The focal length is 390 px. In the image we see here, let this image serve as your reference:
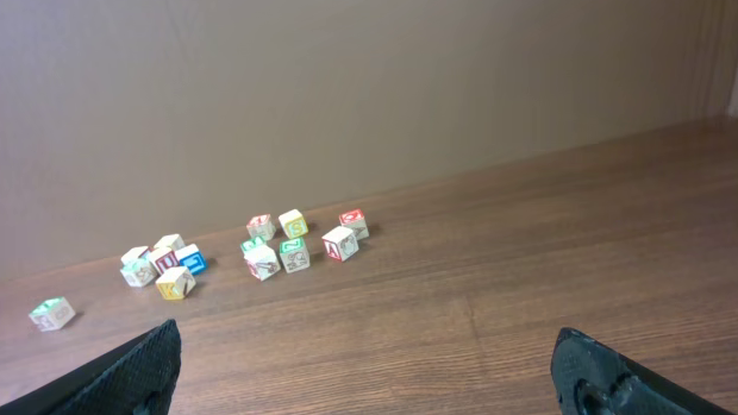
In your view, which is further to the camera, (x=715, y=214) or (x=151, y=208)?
(x=151, y=208)

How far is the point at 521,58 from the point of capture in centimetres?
55.2

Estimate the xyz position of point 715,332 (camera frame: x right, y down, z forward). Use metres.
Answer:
(0.249, 0.090, 0.276)

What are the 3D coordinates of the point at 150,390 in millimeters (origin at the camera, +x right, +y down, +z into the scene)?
(-47, 40, 83)

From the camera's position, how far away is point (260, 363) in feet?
1.168

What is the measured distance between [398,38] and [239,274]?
387 millimetres

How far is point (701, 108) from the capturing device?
23.25 inches

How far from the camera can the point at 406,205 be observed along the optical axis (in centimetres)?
57.2

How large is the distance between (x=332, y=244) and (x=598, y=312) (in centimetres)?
28.3

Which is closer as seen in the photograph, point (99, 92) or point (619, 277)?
point (619, 277)

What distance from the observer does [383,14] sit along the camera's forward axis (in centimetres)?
52.2

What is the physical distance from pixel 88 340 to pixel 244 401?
0.881 ft

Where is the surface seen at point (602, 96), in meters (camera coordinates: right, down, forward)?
(0.353, -0.167, 0.579)

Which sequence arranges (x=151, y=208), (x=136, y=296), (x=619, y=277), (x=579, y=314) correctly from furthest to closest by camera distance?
(x=151, y=208), (x=136, y=296), (x=619, y=277), (x=579, y=314)

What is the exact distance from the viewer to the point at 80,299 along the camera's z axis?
556 millimetres

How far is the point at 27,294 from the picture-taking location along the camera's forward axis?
61.7cm

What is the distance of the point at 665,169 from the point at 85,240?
893 millimetres

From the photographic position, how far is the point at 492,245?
0.434m

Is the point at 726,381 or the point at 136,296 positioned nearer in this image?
the point at 726,381

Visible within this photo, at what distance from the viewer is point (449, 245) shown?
0.454 meters

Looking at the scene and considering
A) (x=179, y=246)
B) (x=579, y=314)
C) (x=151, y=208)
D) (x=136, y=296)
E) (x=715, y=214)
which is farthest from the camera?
(x=151, y=208)

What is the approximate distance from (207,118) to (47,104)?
23.4 cm

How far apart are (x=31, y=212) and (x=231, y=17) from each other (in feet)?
1.563
